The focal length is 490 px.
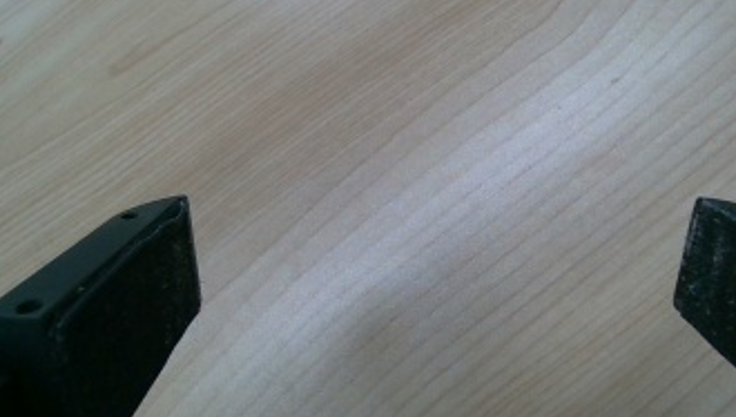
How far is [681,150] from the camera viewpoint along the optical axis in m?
0.151

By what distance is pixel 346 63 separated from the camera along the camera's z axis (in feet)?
0.626

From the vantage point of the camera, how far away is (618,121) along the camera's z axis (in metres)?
0.159

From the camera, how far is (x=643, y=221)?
0.149 meters

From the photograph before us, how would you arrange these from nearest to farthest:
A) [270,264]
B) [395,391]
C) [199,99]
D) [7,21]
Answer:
[395,391], [270,264], [199,99], [7,21]

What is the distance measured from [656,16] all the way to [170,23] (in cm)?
19.8

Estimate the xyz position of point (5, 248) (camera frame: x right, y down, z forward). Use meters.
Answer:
(-0.153, 0.017, 0.209)

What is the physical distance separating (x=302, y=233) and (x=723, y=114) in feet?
0.481

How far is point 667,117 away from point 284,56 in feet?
0.472

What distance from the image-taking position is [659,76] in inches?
6.26

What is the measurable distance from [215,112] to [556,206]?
5.42 inches

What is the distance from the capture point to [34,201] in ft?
0.697

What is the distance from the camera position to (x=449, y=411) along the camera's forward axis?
0.150 metres

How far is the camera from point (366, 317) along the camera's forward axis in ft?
0.538

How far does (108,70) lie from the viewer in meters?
0.221

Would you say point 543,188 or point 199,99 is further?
point 199,99

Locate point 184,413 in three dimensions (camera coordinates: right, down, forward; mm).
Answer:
(-64, 72, 172)

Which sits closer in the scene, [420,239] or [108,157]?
[420,239]

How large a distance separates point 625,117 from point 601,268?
5.2 centimetres

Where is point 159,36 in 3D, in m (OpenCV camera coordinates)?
(-0.093, -0.077, 0.219)

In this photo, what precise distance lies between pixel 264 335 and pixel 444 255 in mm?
69

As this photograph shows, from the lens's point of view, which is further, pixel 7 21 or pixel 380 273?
pixel 7 21

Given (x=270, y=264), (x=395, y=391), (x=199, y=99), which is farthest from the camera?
(x=199, y=99)
